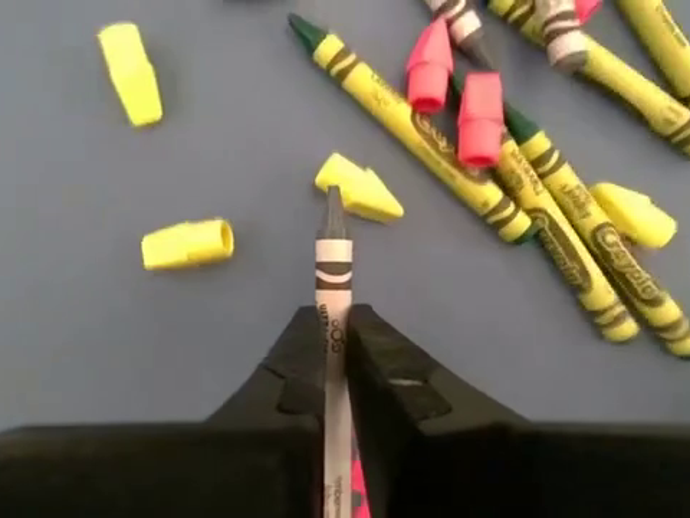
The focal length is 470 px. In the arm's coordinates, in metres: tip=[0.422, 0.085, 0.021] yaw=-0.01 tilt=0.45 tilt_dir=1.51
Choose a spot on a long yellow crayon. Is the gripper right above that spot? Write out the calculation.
Long yellow crayon: pixel (680, 62)
Where the gripper would land: (328, 333)
Offset right in the picture ≈ 0.102 m
Offset up in the picture ≈ 0.078 m
Picture right, in the arm's axes = (cos(yaw), sin(yaw)) = (cos(-0.01), sin(-0.01)) = (1.000, -0.010)
Picture up, in the arm's axes = (-sin(yaw), cos(yaw)) = (0.010, 1.000)
Move = offset right × picture right + offset up × picture up = 0.102 × (1.000, -0.010) + 0.078 × (0.010, 1.000) = (0.103, 0.077) m
Goal = tip + move = (0.422, 0.085) + (0.103, 0.077) = (0.525, 0.162) m
Length of the move = √(0.103² + 0.077²) = 0.129 m
Lined up (within 0.02 m)? 0.129 ≥ 0.02, so no
